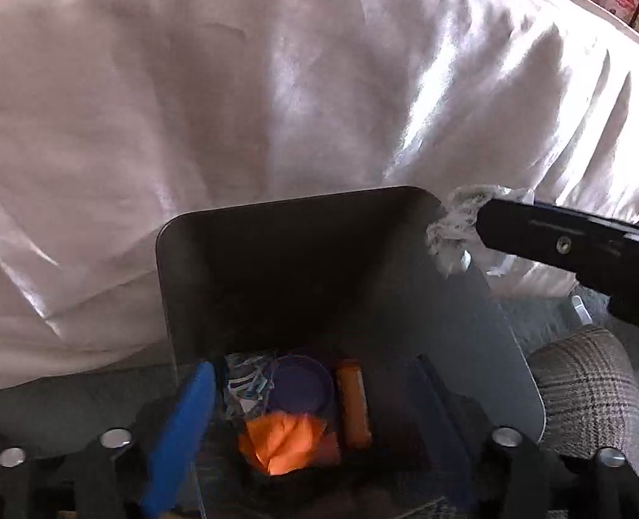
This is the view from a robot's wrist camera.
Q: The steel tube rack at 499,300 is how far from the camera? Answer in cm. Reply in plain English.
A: I can't spot any steel tube rack.
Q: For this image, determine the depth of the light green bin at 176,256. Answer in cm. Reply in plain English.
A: I'd need a view that shows the light green bin, and this one doesn't.
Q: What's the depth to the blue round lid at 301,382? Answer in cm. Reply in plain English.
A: The blue round lid at 301,382 has a depth from the camera of 37.2 centimeters.
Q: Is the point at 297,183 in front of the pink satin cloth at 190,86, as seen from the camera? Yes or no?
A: no
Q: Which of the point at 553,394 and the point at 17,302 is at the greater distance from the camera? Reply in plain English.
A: Measured from the camera, the farther of the point at 553,394 and the point at 17,302 is the point at 553,394.
